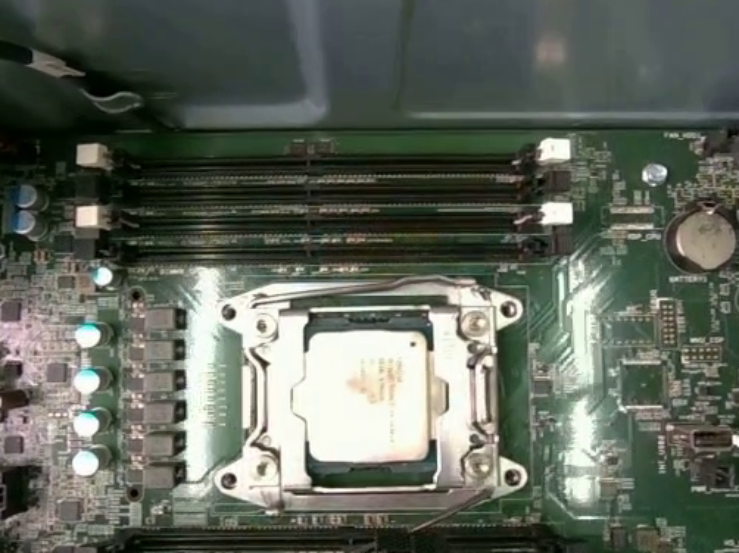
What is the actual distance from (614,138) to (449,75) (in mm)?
72

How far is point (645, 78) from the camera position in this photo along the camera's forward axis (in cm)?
17.3

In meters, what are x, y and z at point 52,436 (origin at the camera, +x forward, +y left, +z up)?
(0.191, 0.107, -0.054)

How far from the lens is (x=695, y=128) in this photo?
207 millimetres

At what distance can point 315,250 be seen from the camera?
19.6cm

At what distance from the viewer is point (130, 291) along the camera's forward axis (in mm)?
197

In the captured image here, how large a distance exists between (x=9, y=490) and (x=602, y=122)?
231 mm

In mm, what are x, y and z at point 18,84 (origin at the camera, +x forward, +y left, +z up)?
(171, 103, 56)

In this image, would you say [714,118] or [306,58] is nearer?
[306,58]

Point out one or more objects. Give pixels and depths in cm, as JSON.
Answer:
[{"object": "green motherboard", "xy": [630, 375], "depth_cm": 19.5}, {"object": "cpu cover", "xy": [265, 402], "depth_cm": 18.8}]

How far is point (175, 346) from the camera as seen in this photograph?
190 mm

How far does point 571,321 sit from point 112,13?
0.16 metres

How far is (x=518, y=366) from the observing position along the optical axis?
195 millimetres

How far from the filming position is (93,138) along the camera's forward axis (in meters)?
0.20

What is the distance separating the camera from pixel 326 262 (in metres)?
0.20

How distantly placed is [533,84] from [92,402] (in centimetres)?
17.4
